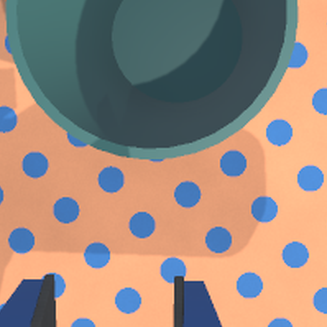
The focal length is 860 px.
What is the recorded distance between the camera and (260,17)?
0.275m

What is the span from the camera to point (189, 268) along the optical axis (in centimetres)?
33.4

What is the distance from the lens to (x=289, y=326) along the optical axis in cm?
33.2

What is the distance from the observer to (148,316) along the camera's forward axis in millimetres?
337

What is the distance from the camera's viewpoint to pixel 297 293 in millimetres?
331

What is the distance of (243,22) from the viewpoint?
31.3cm

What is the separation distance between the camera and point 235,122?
23.2 centimetres
